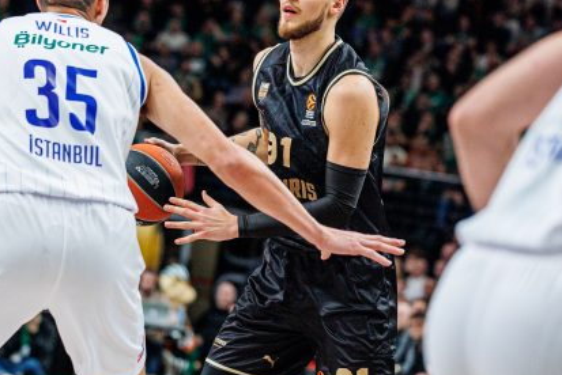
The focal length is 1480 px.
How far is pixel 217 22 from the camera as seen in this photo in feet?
74.9

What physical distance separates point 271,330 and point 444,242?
12287 mm

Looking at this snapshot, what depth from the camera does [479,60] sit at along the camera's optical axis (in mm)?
23087

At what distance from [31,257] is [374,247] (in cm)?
122

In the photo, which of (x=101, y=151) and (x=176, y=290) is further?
(x=176, y=290)

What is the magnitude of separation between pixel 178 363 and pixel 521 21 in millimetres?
11335

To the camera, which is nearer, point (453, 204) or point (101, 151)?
point (101, 151)

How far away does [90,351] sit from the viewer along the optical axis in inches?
189

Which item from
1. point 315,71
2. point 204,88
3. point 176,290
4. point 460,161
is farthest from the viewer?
point 204,88

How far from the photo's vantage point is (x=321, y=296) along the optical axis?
6.04 m

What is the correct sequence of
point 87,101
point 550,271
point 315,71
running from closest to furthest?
1. point 550,271
2. point 87,101
3. point 315,71

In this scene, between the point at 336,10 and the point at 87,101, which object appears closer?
the point at 87,101

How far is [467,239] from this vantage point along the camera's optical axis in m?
2.82

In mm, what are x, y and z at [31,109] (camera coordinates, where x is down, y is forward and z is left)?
(-252, 4771, 799)

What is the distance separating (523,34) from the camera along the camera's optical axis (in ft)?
78.0

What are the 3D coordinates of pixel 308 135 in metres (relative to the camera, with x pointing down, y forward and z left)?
(-0.22, 6.13, -0.11)

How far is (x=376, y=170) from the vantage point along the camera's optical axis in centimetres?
628

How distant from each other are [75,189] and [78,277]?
282mm

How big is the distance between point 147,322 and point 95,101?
10.4 meters

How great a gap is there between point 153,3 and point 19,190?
1798 cm

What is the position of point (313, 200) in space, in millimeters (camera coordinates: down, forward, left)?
(53, 6189, -136)

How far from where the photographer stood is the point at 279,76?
20.7ft

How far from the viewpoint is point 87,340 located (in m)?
4.79
